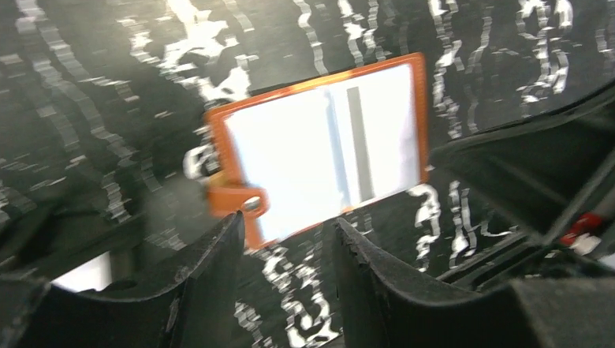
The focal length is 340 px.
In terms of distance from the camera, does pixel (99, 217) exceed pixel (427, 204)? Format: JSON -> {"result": false}
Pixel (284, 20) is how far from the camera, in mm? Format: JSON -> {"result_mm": 212}
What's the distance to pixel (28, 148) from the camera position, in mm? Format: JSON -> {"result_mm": 183}
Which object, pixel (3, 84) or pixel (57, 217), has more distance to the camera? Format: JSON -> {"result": "pixel (57, 217)"}
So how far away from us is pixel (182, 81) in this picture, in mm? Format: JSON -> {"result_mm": 202}
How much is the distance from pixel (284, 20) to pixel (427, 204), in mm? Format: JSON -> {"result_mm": 194}
